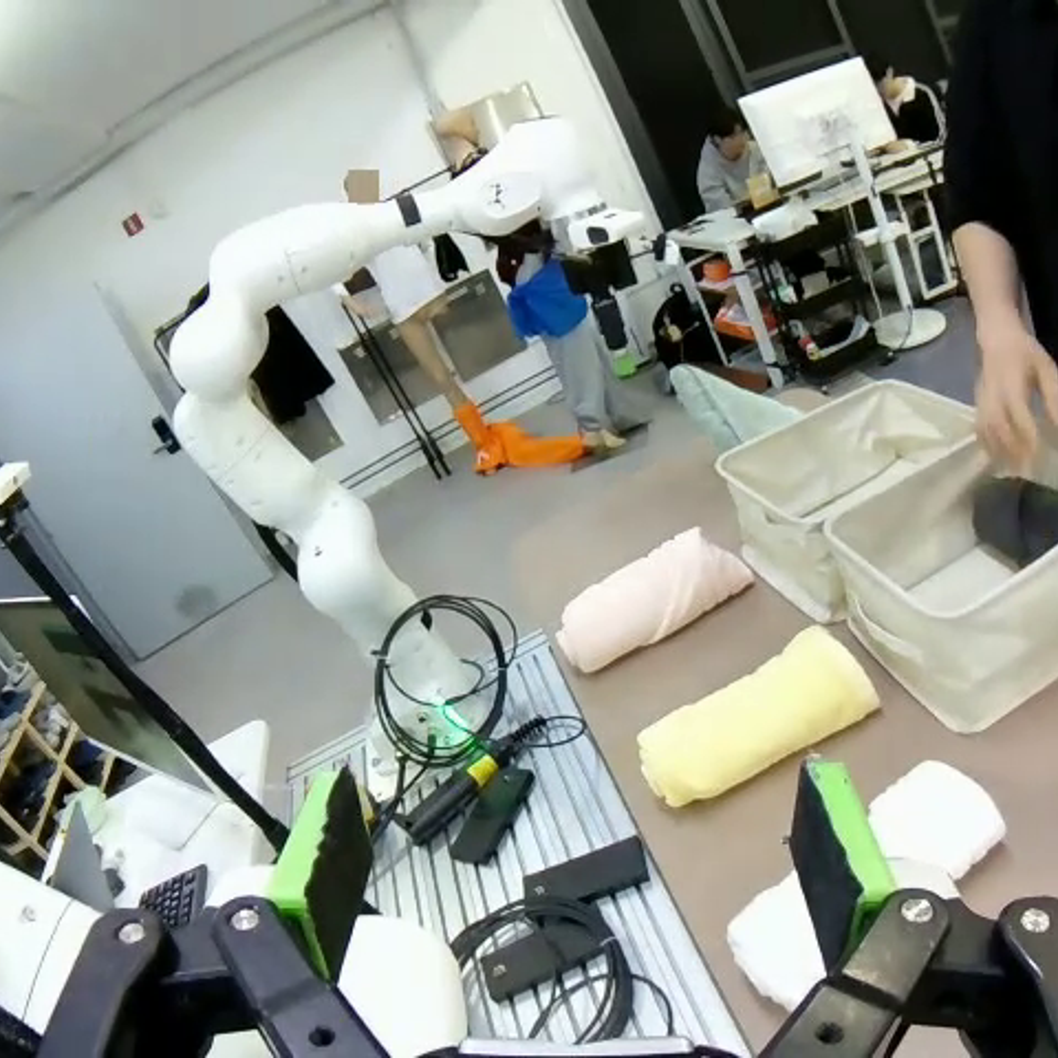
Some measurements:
how wide the yellow roll is? Tell me briefly.
Somewhere near 0.084 m.
Depth reading at the yellow roll? Tell me briefly.
0.693 m or so.
